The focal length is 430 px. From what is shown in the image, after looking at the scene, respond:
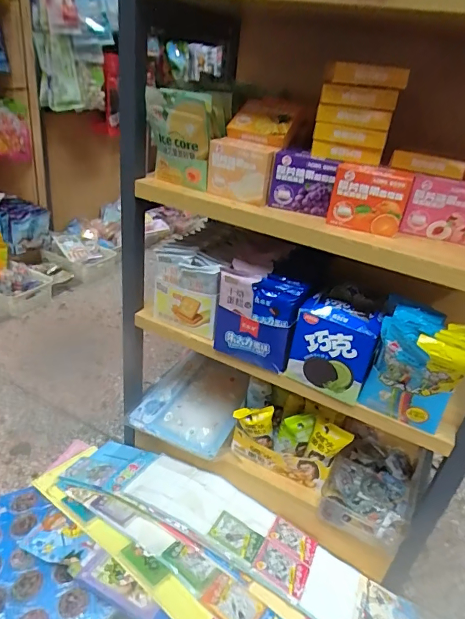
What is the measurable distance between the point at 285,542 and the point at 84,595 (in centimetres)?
34.3

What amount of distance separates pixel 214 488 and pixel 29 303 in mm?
964

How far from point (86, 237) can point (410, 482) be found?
1512 mm

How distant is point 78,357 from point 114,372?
0.135m

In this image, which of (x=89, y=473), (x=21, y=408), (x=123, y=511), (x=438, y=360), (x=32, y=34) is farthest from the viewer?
(x=32, y=34)

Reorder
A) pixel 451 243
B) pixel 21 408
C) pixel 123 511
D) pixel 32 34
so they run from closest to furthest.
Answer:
pixel 451 243
pixel 123 511
pixel 21 408
pixel 32 34

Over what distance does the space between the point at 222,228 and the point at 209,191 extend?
0.620 feet

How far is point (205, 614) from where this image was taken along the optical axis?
66.5 centimetres

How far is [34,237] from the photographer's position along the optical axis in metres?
1.636

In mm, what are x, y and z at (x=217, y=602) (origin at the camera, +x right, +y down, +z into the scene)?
(-24, 460, 680)

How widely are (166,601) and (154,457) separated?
294mm

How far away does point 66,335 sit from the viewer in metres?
1.406

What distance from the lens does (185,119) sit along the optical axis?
59.9cm

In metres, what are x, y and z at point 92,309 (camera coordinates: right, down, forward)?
(-0.496, -0.001, 1.537)

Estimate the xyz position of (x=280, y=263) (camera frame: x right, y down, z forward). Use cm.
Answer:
(8.4, -8.1, 75.6)

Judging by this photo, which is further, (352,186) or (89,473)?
(89,473)

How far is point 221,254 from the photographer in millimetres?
779

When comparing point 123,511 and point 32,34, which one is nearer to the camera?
point 123,511

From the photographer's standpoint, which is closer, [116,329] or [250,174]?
[250,174]

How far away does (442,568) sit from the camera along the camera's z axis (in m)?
0.854

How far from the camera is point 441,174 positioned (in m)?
0.568

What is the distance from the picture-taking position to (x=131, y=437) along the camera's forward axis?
1005 mm

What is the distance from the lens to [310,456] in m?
0.776
